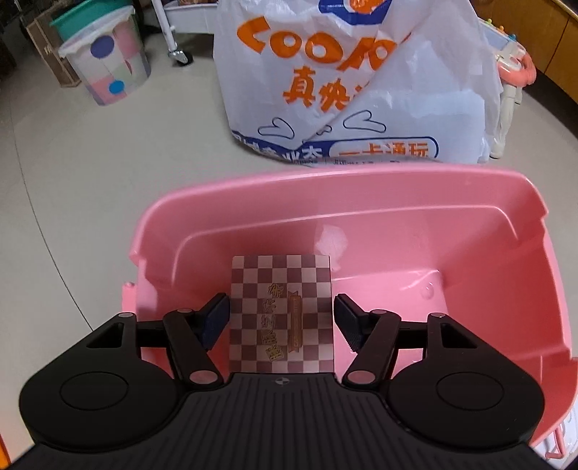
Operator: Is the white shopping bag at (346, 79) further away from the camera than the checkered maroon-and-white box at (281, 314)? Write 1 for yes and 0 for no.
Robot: 1
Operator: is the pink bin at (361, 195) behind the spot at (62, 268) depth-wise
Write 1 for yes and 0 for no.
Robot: 0
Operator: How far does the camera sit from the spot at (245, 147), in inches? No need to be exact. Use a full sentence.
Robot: The distance between the lens and the spot at (245, 147) is 14in.
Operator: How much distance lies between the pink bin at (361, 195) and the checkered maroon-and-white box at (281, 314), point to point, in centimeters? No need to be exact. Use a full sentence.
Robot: The segment joining the pink bin at (361, 195) and the checkered maroon-and-white box at (281, 314) has a length of 8cm.
